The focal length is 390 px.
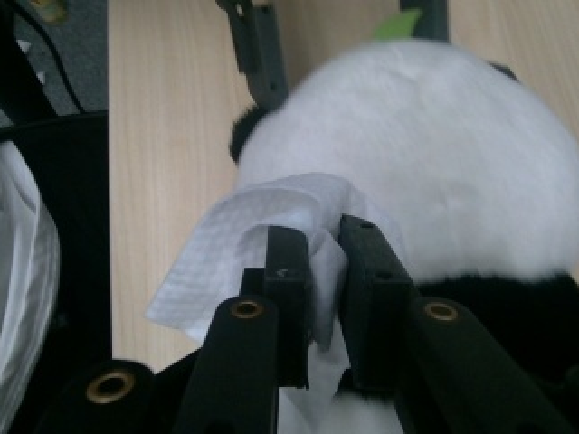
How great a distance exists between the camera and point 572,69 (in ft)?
0.85

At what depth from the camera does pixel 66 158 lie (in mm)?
346

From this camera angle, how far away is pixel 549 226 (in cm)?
12.5

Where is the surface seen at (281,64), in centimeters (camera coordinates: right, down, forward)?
(-0.3, -5.8, 14.9)

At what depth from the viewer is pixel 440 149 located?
13.4 centimetres

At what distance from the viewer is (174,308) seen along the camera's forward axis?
0.12 metres

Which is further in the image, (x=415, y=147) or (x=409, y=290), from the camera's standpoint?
(x=415, y=147)

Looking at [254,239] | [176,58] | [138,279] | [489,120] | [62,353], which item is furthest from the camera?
[62,353]

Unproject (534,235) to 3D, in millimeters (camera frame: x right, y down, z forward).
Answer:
(77, 6, 125)

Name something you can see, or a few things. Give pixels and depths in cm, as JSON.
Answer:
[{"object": "white wipe", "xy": [259, 225], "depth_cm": 10.6}]

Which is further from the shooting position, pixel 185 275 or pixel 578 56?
pixel 578 56

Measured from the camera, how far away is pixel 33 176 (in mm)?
329

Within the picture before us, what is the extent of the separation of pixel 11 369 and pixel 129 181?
0.15 metres

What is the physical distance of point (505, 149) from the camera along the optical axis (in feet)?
0.43

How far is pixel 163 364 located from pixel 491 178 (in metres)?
0.18

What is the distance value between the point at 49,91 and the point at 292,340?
45.92 inches

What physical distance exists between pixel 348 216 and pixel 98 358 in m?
0.28

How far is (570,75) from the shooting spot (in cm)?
25.8
